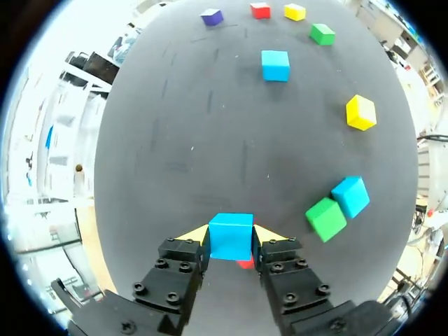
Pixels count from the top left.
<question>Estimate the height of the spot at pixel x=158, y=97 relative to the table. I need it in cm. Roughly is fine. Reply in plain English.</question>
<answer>Its height is 0 centimetres.</answer>
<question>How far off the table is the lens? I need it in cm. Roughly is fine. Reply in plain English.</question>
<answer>It's 16 centimetres up.</answer>
